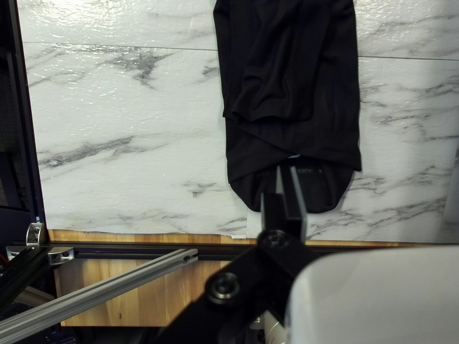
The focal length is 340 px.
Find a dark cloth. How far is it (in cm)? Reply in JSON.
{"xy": [286, 38], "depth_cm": 41.4}
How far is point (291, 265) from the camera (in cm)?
9.5
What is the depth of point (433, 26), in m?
0.45
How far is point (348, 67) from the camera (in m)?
0.45
